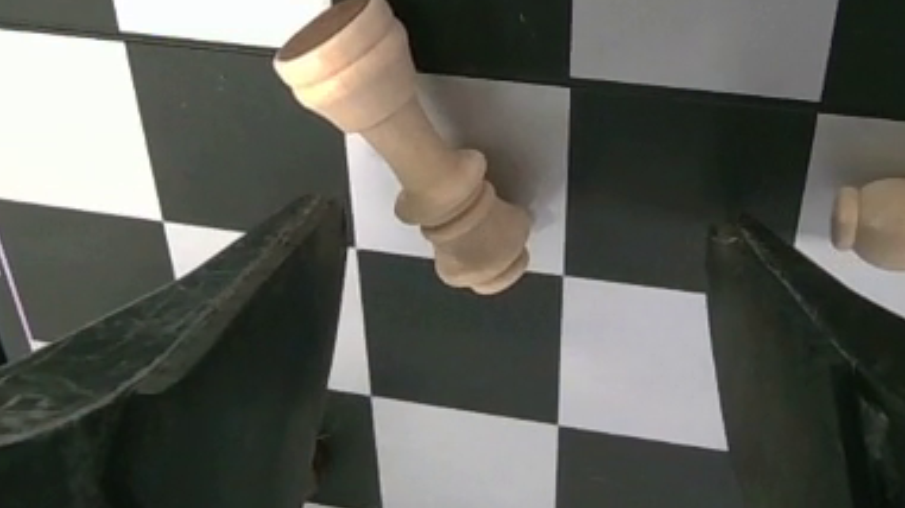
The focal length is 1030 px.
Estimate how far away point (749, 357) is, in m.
0.115
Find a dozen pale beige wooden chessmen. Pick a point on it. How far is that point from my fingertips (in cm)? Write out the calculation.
Where the fingertips would meet: at (516, 229), depth: about 14.9 cm
Dozen pale beige wooden chessmen: at (345, 60), depth: about 13.9 cm
Ahead = object depth - fingertip depth = 13.9 - 14.9 = -1.0 cm
Right of the fingertips: about -2.3 cm
Down from the fingertips: about -2.4 cm
Distance = sqrt(ahead^2 + right^2 + down^2) = sqrt((-1.0)^2 + (-2.3)^2 + (-2.4)^2) = 3.5 cm
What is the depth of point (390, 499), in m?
0.208
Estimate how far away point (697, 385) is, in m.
0.176
